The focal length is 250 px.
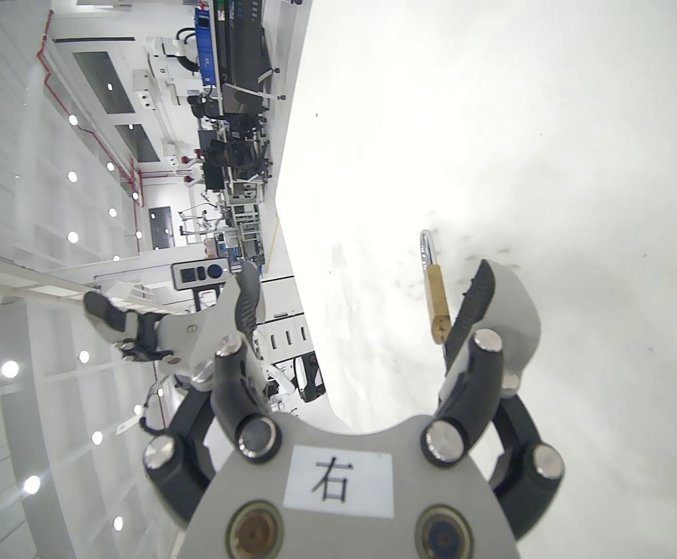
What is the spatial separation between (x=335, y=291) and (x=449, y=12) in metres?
0.337

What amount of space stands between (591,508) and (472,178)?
194 mm

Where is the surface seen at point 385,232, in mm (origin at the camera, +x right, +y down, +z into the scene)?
(38, -33, 241)

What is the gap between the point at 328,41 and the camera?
0.870 feet

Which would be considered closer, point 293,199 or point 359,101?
point 359,101

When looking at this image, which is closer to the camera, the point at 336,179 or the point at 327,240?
the point at 336,179

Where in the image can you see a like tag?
(339,481)

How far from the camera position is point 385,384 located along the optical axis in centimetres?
31.8

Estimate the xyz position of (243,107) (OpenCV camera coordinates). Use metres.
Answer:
(-1.515, -2.359, 3.634)

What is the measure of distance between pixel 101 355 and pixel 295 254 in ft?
17.347

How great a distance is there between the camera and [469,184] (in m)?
0.149

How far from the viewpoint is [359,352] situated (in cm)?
37.4

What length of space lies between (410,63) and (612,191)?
0.148 m

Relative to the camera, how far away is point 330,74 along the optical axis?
0.910 ft

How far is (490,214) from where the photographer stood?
14.2cm

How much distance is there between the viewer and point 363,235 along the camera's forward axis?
282 millimetres

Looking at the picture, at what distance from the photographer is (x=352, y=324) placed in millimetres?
373
